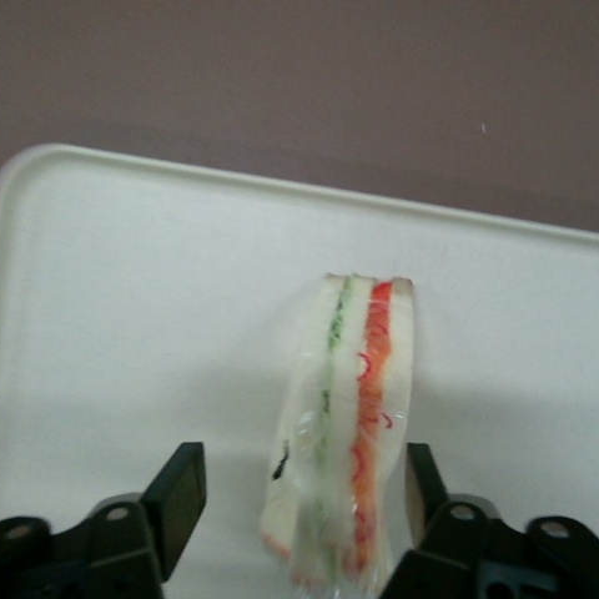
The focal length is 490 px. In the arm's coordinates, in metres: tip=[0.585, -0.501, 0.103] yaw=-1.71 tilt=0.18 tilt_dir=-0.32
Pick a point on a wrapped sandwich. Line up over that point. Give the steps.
Wrapped sandwich: at (348, 429)
Where the gripper would land: (311, 433)
Offset right in the image ≈ 0.015 m
Offset up in the image ≈ 0.001 m
Image right, in the arm's axes = (cos(yaw), sin(yaw)) = (cos(-1.71), sin(-1.71)) = (-0.139, -0.990)
Image up, in the arm's axes = (-sin(yaw), cos(yaw)) = (0.990, -0.139)
Move = offset right × image right + offset up × image up = 0.015 × (-0.139, -0.990) + 0.001 × (0.990, -0.139) = (-0.001, -0.015) m
Target = tip + move = (0.585, -0.501) + (-0.001, -0.015) = (0.584, -0.516) m
Distance to move = √((-0.001)² + (-0.015)²) = 0.015 m
Already lined up (within 0.02 m)? 0.015 < 0.02, so yes
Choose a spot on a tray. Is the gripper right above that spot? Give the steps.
Tray: at (130, 313)
Where the gripper would land: (311, 433)
Offset right in the image ≈ -0.097 m
Offset up in the image ≈ 0.051 m
Image right, in the arm's axes = (cos(yaw), sin(yaw)) = (cos(-1.71), sin(-1.71)) = (-0.139, -0.990)
Image up, in the arm's axes = (-sin(yaw), cos(yaw)) = (0.990, -0.139)
Move = offset right × image right + offset up × image up = -0.097 × (-0.139, -0.990) + 0.051 × (0.990, -0.139) = (0.064, 0.089) m
Target = tip + move = (0.585, -0.501) + (0.064, 0.089) = (0.649, -0.412) m
Distance to move = √(0.064² + 0.089²) = 0.110 m
Lined up (within 0.02 m)? 0.110 ≥ 0.02, so no
